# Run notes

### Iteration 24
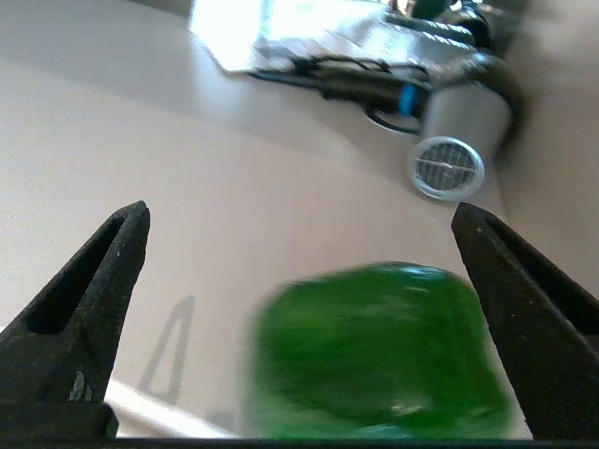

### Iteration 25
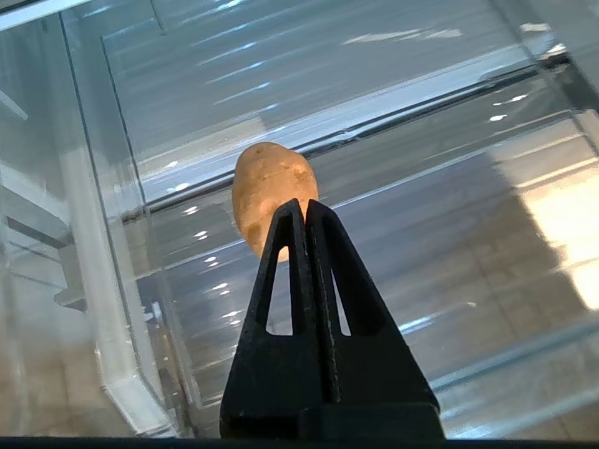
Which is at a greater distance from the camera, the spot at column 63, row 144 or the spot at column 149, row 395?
the spot at column 63, row 144

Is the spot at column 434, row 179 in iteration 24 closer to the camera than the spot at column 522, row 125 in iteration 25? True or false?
true

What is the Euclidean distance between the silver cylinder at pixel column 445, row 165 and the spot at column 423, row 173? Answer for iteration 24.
0.6 in

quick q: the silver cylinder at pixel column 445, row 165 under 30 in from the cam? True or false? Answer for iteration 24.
true

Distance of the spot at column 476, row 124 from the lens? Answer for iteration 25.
16.8 in

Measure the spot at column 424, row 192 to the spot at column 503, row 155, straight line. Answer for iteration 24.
3.7 in

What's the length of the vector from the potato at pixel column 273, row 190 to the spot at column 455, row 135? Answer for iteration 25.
9.5 in

